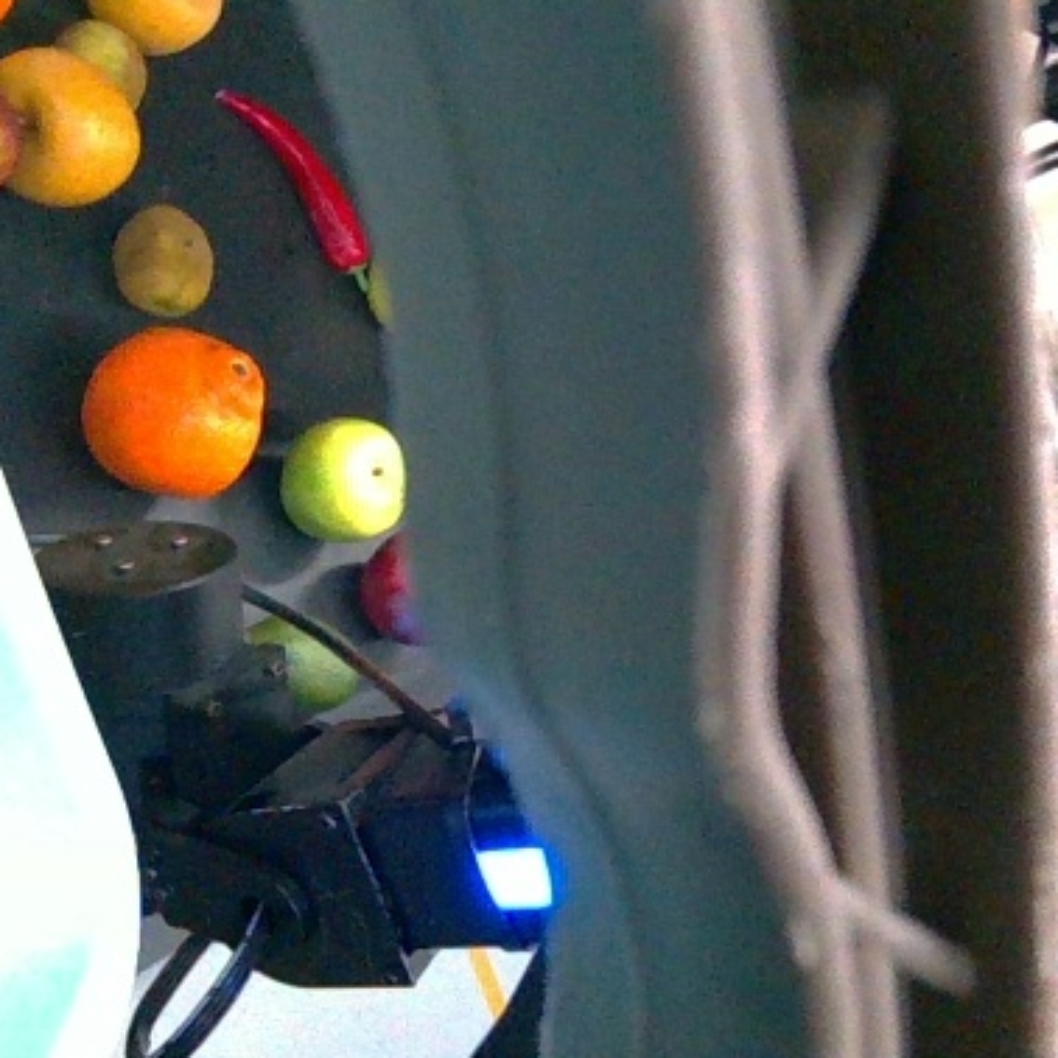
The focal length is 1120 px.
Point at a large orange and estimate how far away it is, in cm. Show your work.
Position in the image: (172, 404)
Edges: (88, 390), (259, 433)
Apparent size = sqrt((259 - 88)**2 + (433 - 390)**2) = 176 px
Physical size ~ 8.8 cm
Distance = focal length * physical size / apparent size = 1120 * 8.8 / 176 = 56.0 cm
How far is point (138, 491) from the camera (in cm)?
61.7
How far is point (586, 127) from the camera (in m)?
0.070
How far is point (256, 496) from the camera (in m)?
0.693
